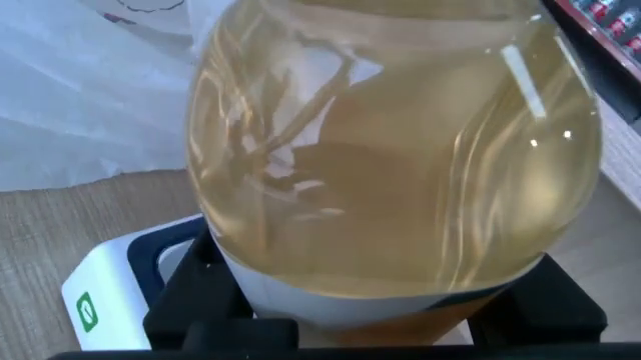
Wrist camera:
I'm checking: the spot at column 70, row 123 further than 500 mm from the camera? no
